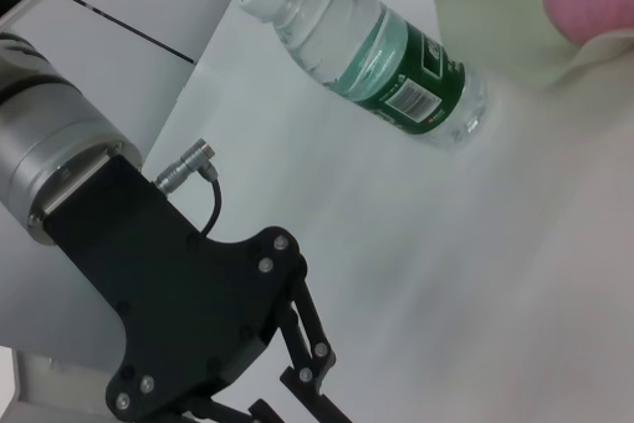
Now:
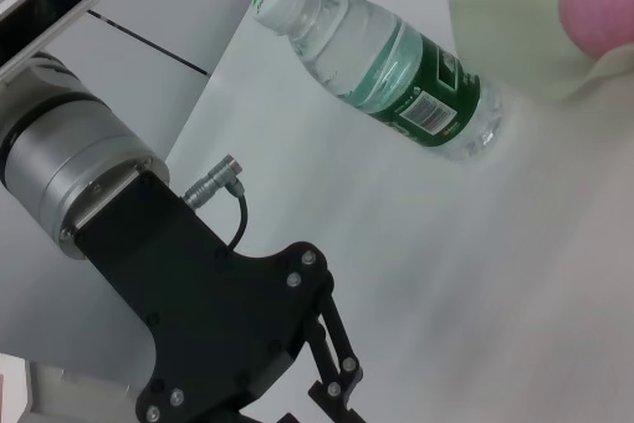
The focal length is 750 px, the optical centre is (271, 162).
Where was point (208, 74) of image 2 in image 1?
[194, 62]
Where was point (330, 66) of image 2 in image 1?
[315, 54]
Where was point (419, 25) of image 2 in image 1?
[404, 12]
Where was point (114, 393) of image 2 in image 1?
[100, 381]
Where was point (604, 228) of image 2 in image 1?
[587, 215]
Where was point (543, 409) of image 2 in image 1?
[527, 395]
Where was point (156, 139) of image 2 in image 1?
[141, 128]
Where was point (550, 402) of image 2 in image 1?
[533, 387]
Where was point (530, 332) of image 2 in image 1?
[513, 319]
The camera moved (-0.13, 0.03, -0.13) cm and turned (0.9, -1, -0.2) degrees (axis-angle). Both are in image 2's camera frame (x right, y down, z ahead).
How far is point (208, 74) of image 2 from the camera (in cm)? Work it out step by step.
In image 1: (194, 62)
Lens distortion: small
With the camera's turn undone = (194, 62) rotated by (-0.9, 1, 0.2) degrees = (208, 74)
Disparity in x = 208 - 208 = 0 px, too small to triangulate
Depth ~ 92.9 cm
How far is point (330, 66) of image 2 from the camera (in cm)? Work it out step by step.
In image 1: (315, 54)
Lens distortion: small
With the camera's turn undone = (315, 54) rotated by (-0.9, 1, 0.2) degrees = (328, 66)
Disparity in x = 328 - 330 = -2 px, too small to triangulate
Depth ~ 43.8 cm
